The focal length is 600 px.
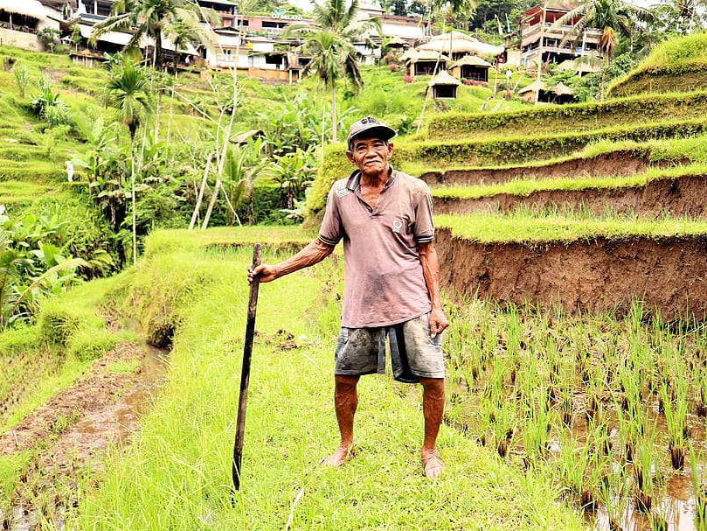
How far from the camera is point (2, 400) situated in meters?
7.58

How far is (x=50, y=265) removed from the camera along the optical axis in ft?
37.3

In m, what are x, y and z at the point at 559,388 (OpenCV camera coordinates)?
(1.29, 0.77, 3.74)

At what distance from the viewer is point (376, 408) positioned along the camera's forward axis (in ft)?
12.0

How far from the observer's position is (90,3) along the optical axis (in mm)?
34038

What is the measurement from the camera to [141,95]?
12835 millimetres

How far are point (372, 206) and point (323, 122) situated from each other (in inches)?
532

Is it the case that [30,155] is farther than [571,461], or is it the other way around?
[30,155]

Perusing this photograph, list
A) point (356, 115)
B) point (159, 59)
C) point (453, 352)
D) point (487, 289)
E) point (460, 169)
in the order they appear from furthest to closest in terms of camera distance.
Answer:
point (356, 115)
point (159, 59)
point (460, 169)
point (487, 289)
point (453, 352)

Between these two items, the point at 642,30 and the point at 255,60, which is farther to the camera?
the point at 255,60

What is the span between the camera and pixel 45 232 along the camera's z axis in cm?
1212

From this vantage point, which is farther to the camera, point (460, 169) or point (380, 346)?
point (460, 169)

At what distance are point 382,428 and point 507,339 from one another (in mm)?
1491

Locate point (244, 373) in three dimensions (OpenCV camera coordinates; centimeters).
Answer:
(-49, 49, 271)

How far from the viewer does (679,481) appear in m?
2.70

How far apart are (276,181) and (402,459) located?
1287 centimetres

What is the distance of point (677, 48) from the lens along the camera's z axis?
10797 millimetres

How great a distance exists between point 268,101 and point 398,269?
1050 inches

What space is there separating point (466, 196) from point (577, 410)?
15.6 ft

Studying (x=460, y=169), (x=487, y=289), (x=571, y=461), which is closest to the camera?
(x=571, y=461)

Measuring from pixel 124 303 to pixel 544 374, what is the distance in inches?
309

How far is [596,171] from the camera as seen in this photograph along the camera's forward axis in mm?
7795

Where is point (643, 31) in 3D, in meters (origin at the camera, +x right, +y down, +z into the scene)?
(11.34, -9.16, 23.27)
